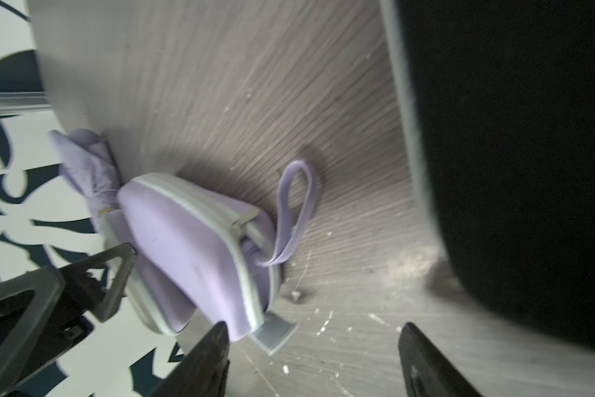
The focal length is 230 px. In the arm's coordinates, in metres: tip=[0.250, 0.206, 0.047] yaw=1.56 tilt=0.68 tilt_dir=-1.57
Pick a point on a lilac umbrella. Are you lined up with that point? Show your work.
Lilac umbrella: pixel (83, 162)
Going straight down, the gripper lands at: (369, 278)
Offset right in the image ~ -0.428 m
Offset up in the image ~ -0.020 m (as if seen from straight overhead; perspective puts the point's pixel above the landing spot)
Image right, in the arm's axes = (cos(yaw), sin(yaw)) = (cos(1.56), sin(1.56)) = (0.011, 1.000)
Image up, in the arm's axes = (-sin(yaw), cos(yaw)) = (-1.000, 0.011)
Move = offset right * image right + offset up * image up = -0.428 * (0.011, 1.000) + (-0.020) * (-1.000, 0.011) = (0.015, -0.428) m
New position = tip + move = (0.250, 0.206) + (0.015, -0.428) = (0.265, -0.222) m
Distance to move = sqrt(0.015**2 + (-0.428)**2) = 0.428 m
Lined up (within 0.02 m)? 0.428 >= 0.02, so no
